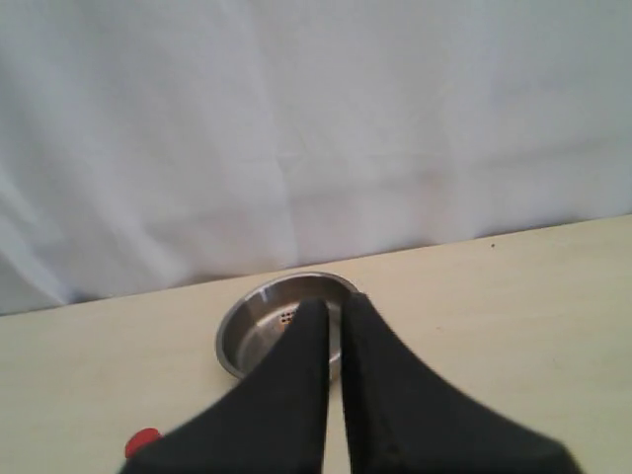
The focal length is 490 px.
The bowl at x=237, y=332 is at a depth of 599 millimeters.
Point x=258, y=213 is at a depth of 688 millimeters.
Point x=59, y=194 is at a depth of 687 millimeters.
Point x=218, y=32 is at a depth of 545 millimeters.
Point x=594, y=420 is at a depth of 425 millimeters.
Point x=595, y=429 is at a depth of 419 millimeters.
